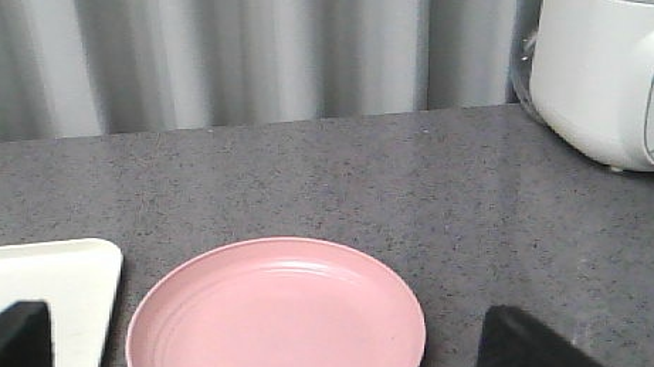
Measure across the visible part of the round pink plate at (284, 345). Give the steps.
True span: about 19.0 cm
Opposite edges: (126, 345), (423, 345)
Span in the image = 423 - 126 = 297 px
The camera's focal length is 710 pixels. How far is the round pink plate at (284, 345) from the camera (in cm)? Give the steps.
Depth = focal length * true span / span in the image = 710 * 19.0 / 297 = 45.4 cm
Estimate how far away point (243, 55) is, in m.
0.79
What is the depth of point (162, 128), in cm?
82.8
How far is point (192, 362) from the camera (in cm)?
47.2
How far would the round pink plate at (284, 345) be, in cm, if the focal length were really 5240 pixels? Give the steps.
Depth = focal length * true span / span in the image = 5240 * 19.0 / 297 = 335.2 cm
